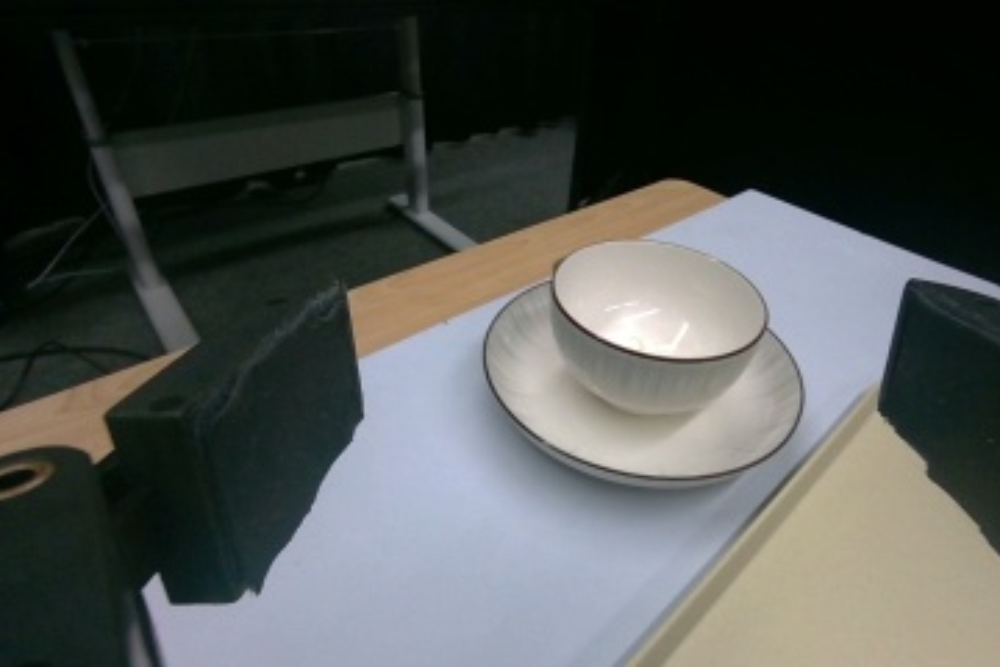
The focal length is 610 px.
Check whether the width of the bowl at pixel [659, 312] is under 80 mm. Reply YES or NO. NO
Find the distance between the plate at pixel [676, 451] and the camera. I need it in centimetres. 32.3 cm
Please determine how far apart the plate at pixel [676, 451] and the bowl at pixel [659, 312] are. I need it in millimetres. 89 mm
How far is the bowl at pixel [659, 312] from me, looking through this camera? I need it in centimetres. 36.9 cm
